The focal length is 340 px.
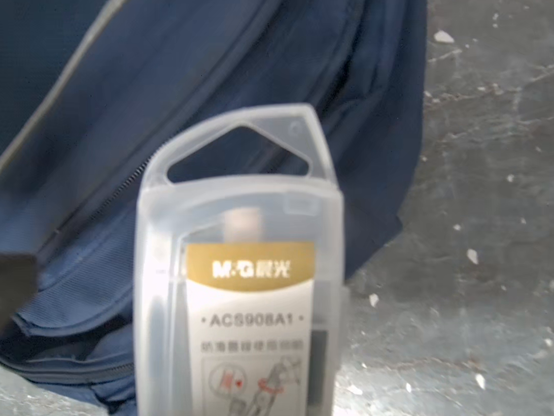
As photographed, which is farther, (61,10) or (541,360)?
(541,360)

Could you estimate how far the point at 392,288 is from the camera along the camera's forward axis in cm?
18.7

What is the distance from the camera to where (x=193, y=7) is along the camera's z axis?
116 millimetres

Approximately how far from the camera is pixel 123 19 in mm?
122

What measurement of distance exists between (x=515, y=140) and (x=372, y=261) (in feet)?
0.278

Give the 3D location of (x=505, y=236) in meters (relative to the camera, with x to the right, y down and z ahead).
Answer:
(0.109, 0.014, 0.178)

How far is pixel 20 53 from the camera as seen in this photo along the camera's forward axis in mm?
150

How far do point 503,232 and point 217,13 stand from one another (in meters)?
0.159

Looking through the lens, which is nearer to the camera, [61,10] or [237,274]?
[237,274]

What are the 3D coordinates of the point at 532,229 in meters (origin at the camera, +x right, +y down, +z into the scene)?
(0.119, 0.011, 0.175)

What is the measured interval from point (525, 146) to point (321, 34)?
4.81 inches

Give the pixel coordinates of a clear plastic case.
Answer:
(240, 255)

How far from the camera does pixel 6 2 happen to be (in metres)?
0.154

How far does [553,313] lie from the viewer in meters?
0.169

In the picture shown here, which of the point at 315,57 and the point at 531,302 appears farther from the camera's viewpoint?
the point at 531,302

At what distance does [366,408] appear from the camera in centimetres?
18.3

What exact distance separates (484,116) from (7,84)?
0.755 ft

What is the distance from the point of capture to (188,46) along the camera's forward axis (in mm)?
117
